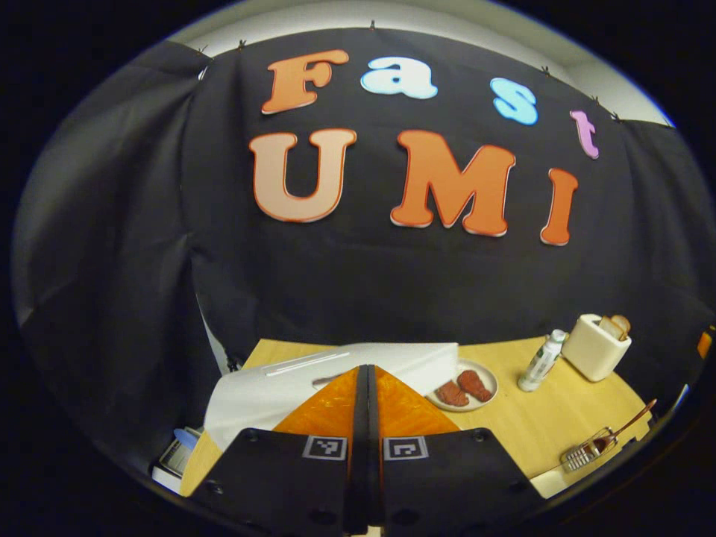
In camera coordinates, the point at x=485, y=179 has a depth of 54.0 centimetres.
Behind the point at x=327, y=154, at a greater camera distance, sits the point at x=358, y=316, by 12.8 centimetres.
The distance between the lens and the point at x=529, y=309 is 63.7 centimetres.
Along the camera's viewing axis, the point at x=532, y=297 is 62.1 centimetres out.
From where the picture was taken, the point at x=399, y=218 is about 61.4 centimetres away.
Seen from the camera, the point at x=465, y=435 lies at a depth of 6.0 centimetres.
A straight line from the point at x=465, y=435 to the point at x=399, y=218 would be 60.0 centimetres long.
